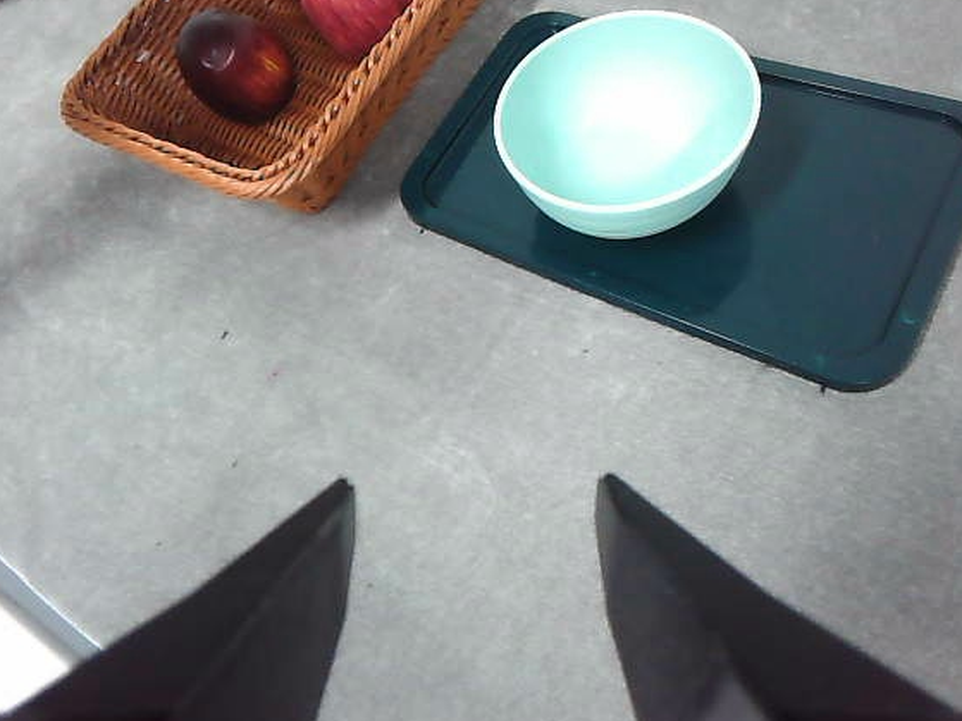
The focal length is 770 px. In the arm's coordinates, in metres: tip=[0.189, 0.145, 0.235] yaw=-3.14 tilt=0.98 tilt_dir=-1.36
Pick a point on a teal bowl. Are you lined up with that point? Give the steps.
Teal bowl: at (623, 124)
Spot straight below the gripper: (635, 693)
Offset right in the picture ~ 0.025 m
Offset up in the picture ~ 0.268 m
Picture right, in the arm's axes = (cos(yaw), sin(yaw)) = (cos(-3.14), sin(-3.14)) = (-1.000, -0.002)
Picture up, in the arm's axes = (-sin(yaw), cos(yaw)) = (0.002, -1.000)
Move = offset right * picture right + offset up * picture up = 0.025 * (-1.000, -0.002) + 0.268 * (0.002, -1.000) = (-0.024, -0.268) m
Target = tip + move = (0.189, 0.145) + (-0.024, -0.268) = (0.165, -0.123) m
Length of the move = sqrt((-0.024)**2 + (-0.268)**2) = 0.269 m
Lined up (within 0.02 m)? 0.269 >= 0.02, so no
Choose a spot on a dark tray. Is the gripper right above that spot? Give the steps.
Dark tray: at (811, 271)
Spot straight below the gripper: (635, 693)
Offset right in the picture ~ 0.099 m
Offset up in the picture ~ 0.173 m
Picture right, in the arm's axes = (cos(yaw), sin(yaw)) = (cos(-3.14), sin(-3.14)) = (-1.000, -0.002)
Picture up, in the arm's axes = (-sin(yaw), cos(yaw)) = (0.002, -1.000)
Move = offset right * picture right + offset up * picture up = 0.099 * (-1.000, -0.002) + 0.173 * (0.002, -1.000) = (-0.099, -0.173) m
Target = tip + move = (0.189, 0.145) + (-0.099, -0.173) = (0.090, -0.028) m
Length of the move = sqrt((-0.099)**2 + (-0.173)**2) = 0.199 m
Lined up (within 0.02 m)? 0.199 >= 0.02, so no
